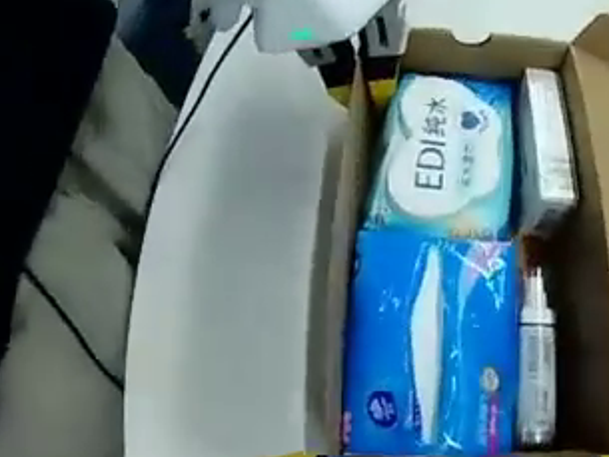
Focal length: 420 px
Pixel (264, 34) sits 0.192 m from the camera.
Pixel (498, 282) sits 0.230 m from the camera.
Pixel (412, 432) sits 0.202 m from the camera.
